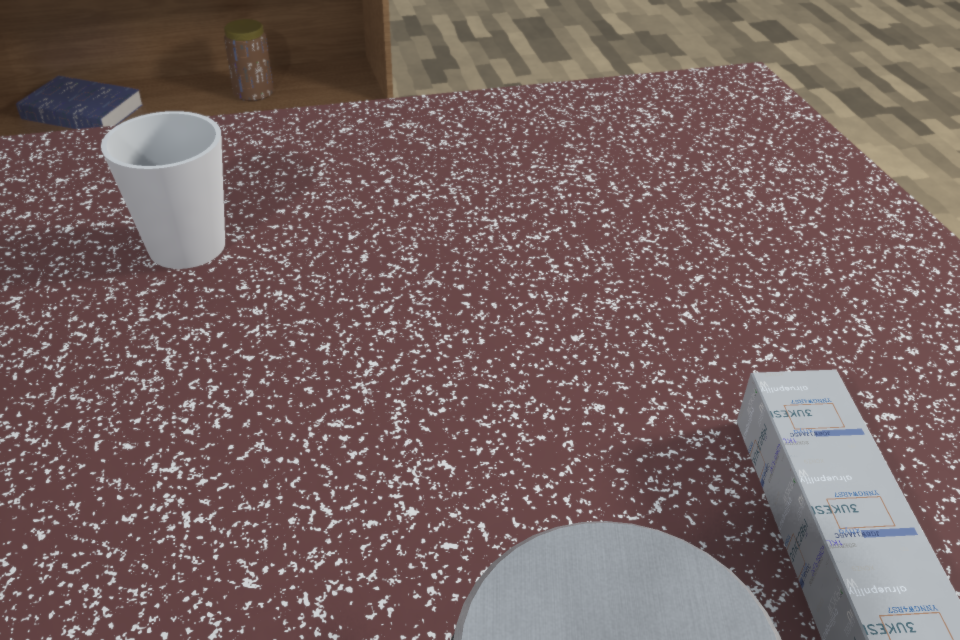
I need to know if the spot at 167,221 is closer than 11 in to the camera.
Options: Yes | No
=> No
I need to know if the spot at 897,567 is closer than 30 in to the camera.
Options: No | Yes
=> Yes
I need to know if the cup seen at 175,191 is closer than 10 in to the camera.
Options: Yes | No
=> No
